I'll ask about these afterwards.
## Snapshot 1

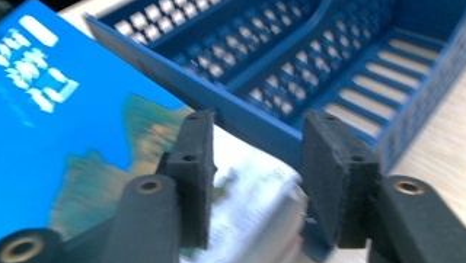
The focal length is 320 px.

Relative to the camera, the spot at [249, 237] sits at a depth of 123 mm.
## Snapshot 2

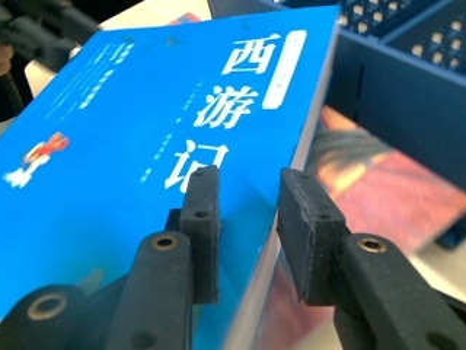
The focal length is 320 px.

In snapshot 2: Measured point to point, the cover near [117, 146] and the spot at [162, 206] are 55 mm apart.
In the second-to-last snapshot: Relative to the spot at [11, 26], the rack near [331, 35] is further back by 42 mm.
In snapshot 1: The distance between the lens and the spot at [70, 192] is 145 mm.
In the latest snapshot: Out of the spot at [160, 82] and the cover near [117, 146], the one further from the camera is the spot at [160, 82].
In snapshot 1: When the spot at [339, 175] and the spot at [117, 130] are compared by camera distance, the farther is the spot at [117, 130].
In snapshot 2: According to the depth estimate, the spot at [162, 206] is 109 mm from the camera.
